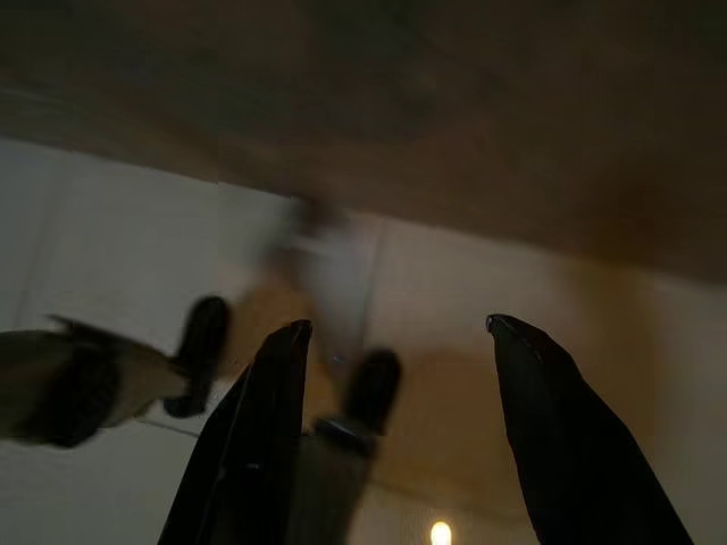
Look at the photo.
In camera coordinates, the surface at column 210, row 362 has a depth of 25 inches.
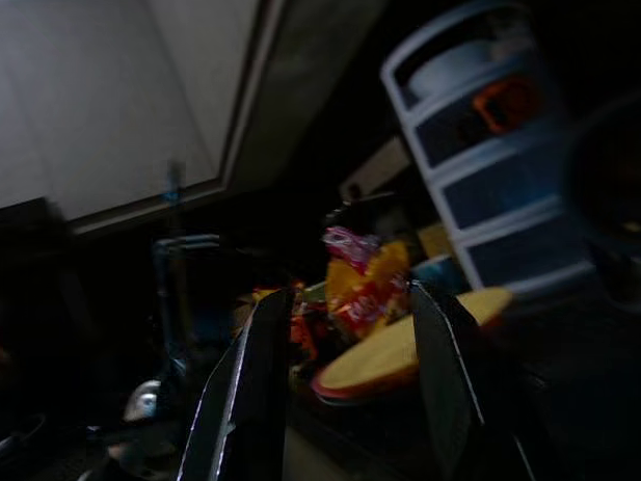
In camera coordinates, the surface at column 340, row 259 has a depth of 31 inches.
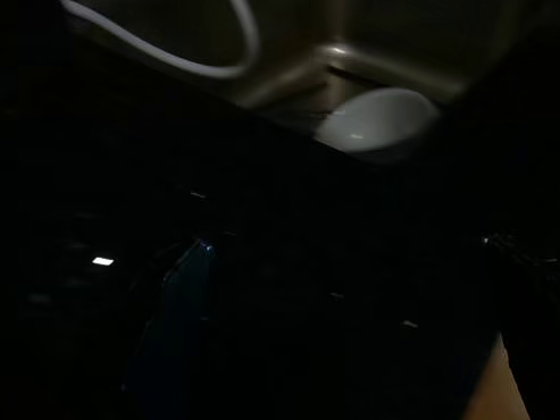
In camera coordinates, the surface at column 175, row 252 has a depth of 4 inches.
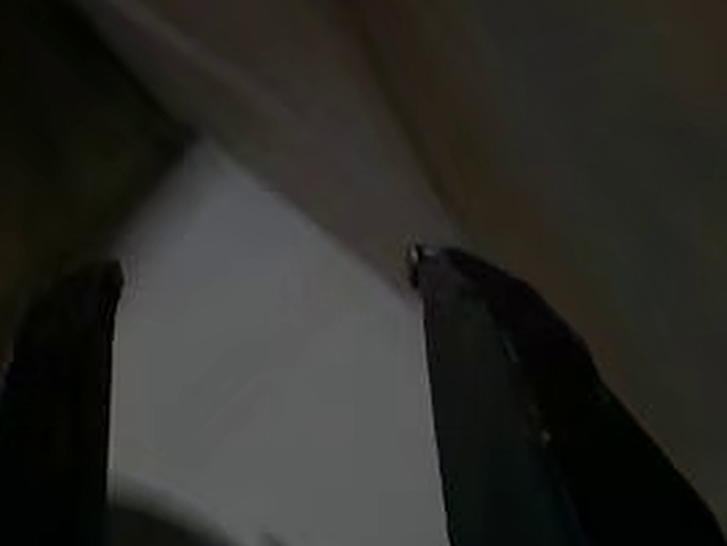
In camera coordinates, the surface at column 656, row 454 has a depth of 3 inches.
